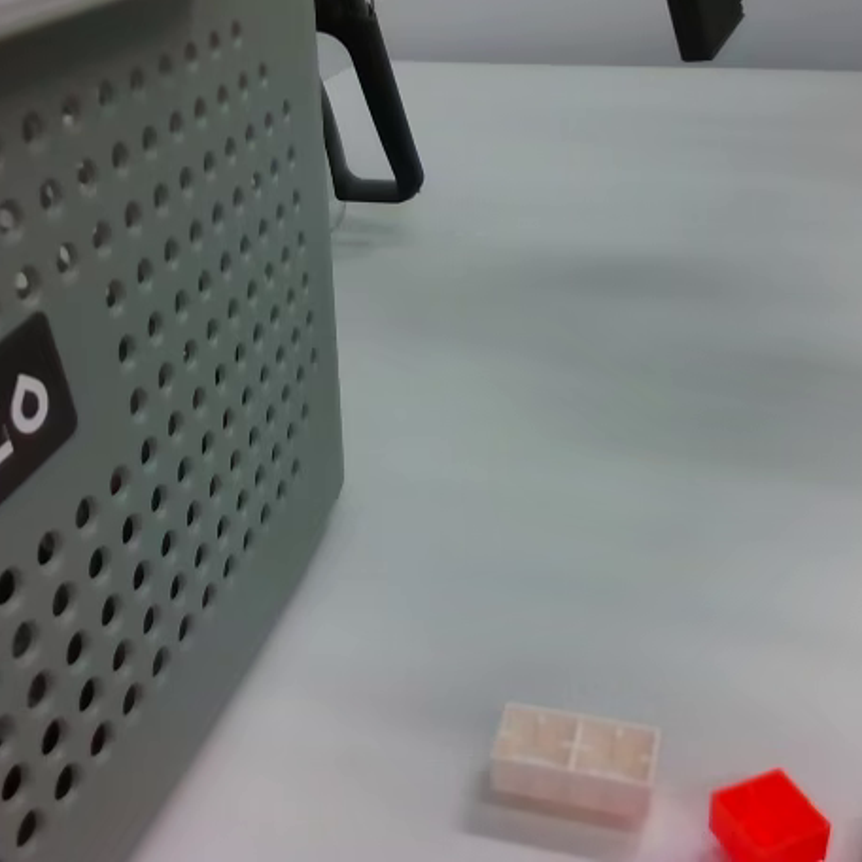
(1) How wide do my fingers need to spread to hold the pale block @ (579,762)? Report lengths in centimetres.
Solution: Approximately 1.9 cm
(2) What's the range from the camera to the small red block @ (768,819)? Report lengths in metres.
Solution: Approximately 0.214 m
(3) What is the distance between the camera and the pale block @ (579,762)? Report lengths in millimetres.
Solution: Approximately 229 mm
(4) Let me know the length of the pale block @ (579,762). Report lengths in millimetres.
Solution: Approximately 32 mm
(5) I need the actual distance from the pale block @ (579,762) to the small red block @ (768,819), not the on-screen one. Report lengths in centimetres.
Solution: Approximately 3.6 cm
